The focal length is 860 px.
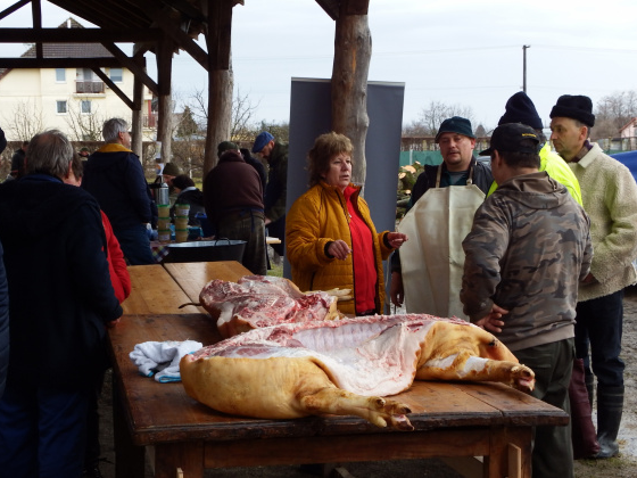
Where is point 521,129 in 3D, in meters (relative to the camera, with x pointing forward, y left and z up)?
(3.35, -0.79, 0.43)

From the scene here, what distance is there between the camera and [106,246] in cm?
347

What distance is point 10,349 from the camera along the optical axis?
134 inches

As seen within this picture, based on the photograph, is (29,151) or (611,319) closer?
(29,151)

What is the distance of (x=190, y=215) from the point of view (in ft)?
31.7

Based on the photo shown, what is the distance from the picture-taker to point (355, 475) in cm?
463

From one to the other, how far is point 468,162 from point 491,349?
6.85ft

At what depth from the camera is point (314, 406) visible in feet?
6.93

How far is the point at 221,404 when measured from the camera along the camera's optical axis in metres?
2.21

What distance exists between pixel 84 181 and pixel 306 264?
136 inches

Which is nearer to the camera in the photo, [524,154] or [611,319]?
[524,154]

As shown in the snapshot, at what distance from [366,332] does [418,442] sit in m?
0.45

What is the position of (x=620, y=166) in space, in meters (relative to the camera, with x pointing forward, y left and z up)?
(4.56, -1.59, 0.38)

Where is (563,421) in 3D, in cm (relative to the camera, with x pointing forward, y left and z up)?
(230, -65, -49)

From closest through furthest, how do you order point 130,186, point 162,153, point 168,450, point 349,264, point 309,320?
point 168,450 < point 309,320 < point 349,264 < point 130,186 < point 162,153

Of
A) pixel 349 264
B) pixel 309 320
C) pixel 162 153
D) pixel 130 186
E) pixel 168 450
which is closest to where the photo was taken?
pixel 168 450

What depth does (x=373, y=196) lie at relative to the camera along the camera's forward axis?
20.2 ft

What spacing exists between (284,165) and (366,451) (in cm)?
768

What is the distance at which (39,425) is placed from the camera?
3.51 meters

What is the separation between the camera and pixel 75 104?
7147cm

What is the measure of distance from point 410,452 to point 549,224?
129 cm

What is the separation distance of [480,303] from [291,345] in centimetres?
97

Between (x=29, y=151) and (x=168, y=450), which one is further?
(x=29, y=151)
